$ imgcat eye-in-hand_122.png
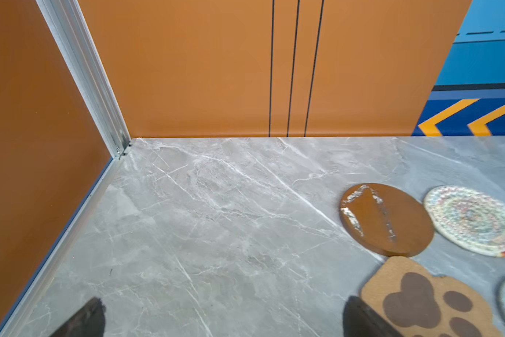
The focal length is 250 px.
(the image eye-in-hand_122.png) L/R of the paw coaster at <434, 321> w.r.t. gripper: right
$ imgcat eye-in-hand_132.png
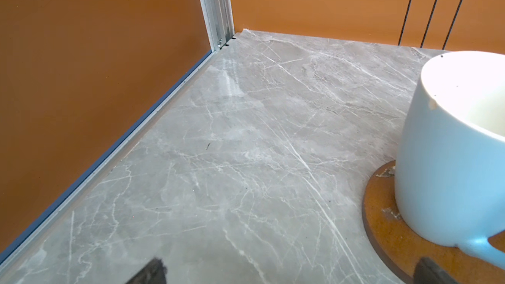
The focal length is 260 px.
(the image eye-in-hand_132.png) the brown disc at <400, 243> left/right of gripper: right
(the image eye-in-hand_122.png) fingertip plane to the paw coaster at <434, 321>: 9.2 cm
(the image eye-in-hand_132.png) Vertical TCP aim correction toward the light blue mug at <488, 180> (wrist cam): up
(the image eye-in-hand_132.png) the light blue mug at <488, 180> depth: 12.0 cm
